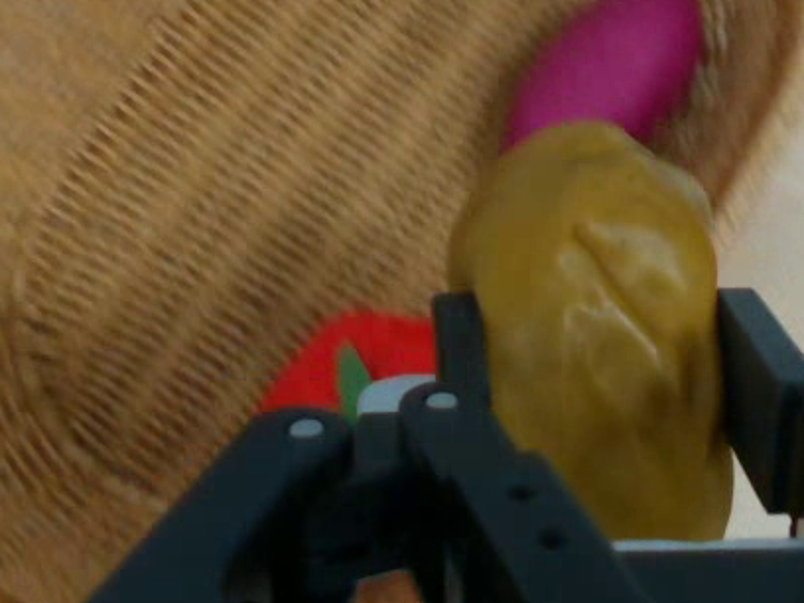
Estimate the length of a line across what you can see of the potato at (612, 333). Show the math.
Real span ≈ 3.6 cm
Endpoints: (486, 343), (714, 325)
Apparent span = sqrt((714 - 486)^2 + (343 - 325)^2) = 229 px
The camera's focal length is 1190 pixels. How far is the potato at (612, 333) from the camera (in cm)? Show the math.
Distance = focal length * real span / apparent span = 1190 * 3.6 / 229 = 18.7 cm
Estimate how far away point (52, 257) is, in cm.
43.0
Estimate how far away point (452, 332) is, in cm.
17.7
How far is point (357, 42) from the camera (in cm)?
44.5
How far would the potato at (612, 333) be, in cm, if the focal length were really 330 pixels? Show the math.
Distance = focal length * real span / apparent span = 330 * 3.6 / 229 = 5.2 cm
